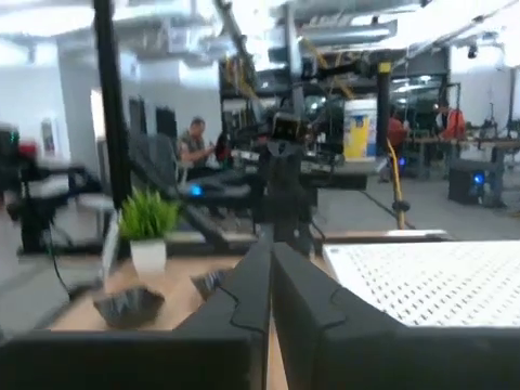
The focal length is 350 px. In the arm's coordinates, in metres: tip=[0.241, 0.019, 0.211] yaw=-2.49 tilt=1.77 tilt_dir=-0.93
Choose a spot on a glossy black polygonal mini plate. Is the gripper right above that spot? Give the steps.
Glossy black polygonal mini plate: at (129, 308)
Spot straight below the gripper: below the image
Gap right in the image ≈ -0.175 m
Gap up in the image ≈ 0.358 m
Image right, in the arm's axes = (cos(yaw), sin(yaw)) = (cos(-2.49), sin(-2.49)) = (-0.795, -0.606)
Image up, in the arm's axes = (-sin(yaw), cos(yaw)) = (0.606, -0.795)
Move = gap right × image right + gap up × image up = -0.175 × (-0.795, -0.606) + 0.358 × (0.606, -0.795) = (0.356, -0.179) m
Goal = tip + move = (0.241, 0.019) + (0.356, -0.179) = (0.597, -0.160) m
Length of the move = √(0.356² + (-0.179)²) = 0.398 m
Lined up (within 0.02 m)? 0.398 ≥ 0.02, so no
